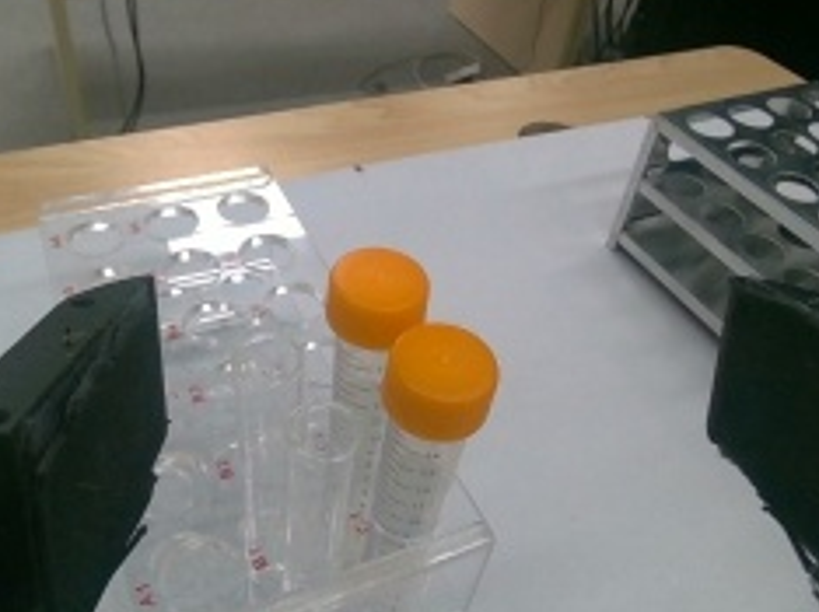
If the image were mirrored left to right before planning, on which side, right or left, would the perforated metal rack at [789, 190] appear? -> left
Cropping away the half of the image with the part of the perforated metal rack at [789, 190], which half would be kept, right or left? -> left
